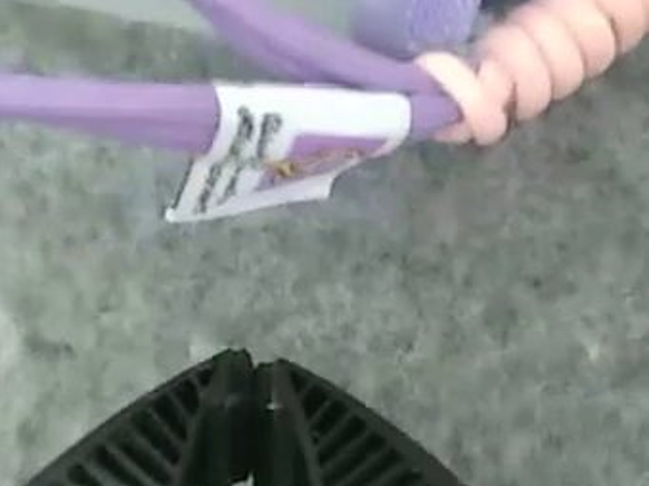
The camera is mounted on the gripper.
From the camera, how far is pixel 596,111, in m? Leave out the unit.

0.146

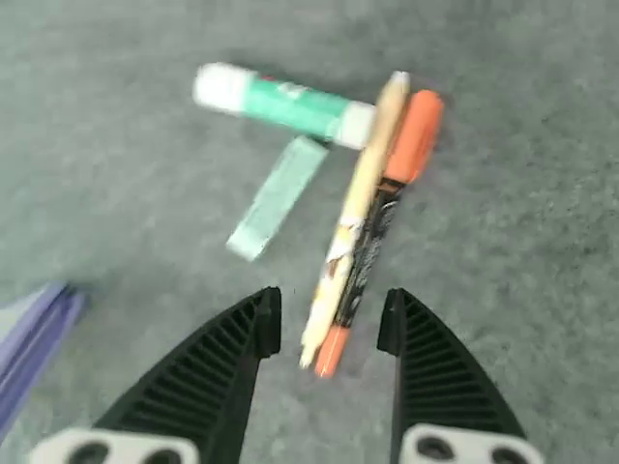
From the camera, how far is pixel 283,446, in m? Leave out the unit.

0.227

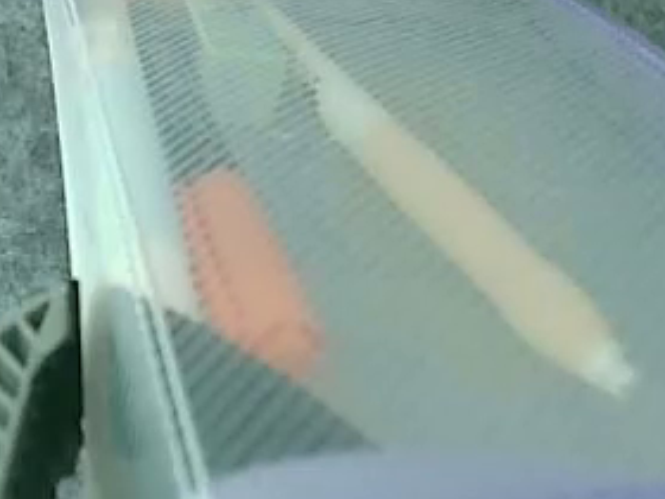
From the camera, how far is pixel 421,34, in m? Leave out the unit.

0.245

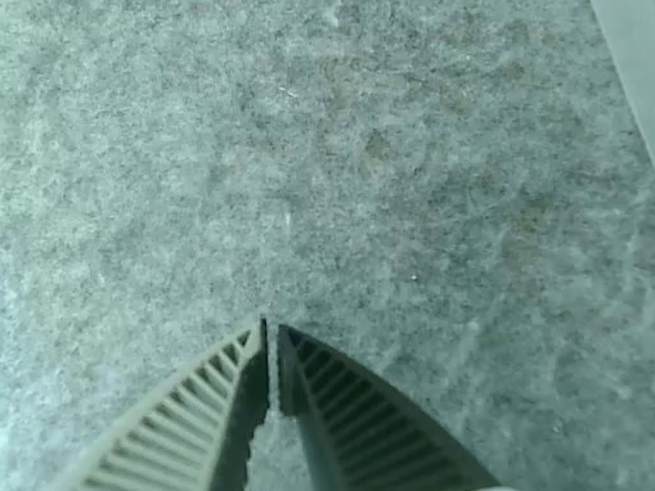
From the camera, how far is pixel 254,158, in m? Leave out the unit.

0.171

